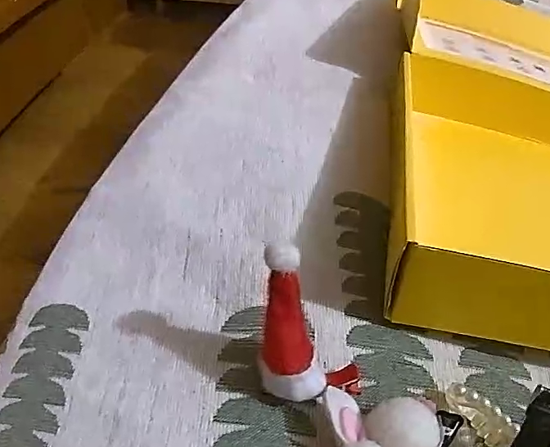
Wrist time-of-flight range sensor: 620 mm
**Quick one: the point at [207, 207] nearer the lens than pixel [68, 390]?**
Nope

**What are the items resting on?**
A pale cloth with grey-green leaf-like shapes

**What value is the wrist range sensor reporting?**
620 mm

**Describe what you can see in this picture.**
A small red and white Santa hat stands on a pale cloth with a grey-green leaf-like pattern, next to a white fluffy item and some pearly beads. An open yellow box sits on the right, and brown wooden surfaces show at the upper left.

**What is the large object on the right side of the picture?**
It is an open, empty-looking yellow box.

**At what distance from the camera does pixel [103, 135] appear (cm)?**
~111.5 centimetres

**Please tell me the depth of pixel [142, 380] as seen from the camera. Use cm.**
~22.7 centimetres

